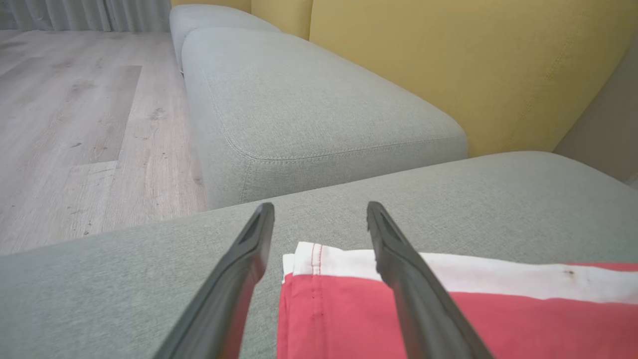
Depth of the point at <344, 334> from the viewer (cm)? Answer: ~13.3 centimeters
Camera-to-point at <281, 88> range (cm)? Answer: ~51.0 centimeters
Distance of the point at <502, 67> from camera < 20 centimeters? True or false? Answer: false
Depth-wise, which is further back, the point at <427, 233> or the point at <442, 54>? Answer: the point at <442, 54>
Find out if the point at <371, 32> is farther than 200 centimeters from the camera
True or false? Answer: false
